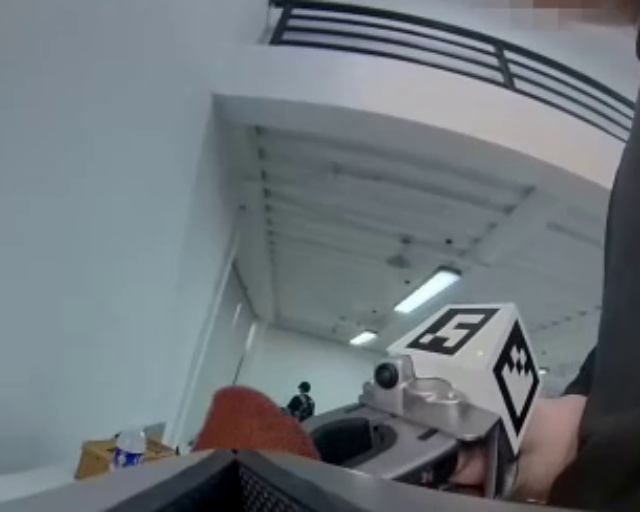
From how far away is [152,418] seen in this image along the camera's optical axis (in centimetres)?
131.4

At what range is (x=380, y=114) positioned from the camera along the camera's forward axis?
1.41m

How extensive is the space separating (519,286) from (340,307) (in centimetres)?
204.0

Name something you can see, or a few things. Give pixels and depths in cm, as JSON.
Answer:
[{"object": "cloth", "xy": [254, 414], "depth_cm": 12.6}]

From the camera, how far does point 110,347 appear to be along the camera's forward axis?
913 mm

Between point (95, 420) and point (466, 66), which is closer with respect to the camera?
point (95, 420)

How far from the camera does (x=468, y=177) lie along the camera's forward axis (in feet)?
6.17

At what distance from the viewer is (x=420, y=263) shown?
2.79 m

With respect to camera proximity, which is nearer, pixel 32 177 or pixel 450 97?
pixel 32 177

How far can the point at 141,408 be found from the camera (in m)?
1.19

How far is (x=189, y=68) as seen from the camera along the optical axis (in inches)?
45.86

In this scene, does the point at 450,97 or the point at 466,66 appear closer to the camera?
the point at 450,97

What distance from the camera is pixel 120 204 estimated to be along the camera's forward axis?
2.891 feet

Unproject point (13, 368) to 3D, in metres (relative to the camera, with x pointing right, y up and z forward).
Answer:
(-0.715, -0.258, 0.494)

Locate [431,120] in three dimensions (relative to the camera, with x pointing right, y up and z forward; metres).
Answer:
(0.510, 0.602, 1.414)

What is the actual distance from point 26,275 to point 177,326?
1.03 meters

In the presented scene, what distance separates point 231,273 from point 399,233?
1596 mm

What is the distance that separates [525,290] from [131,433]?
306.2 cm
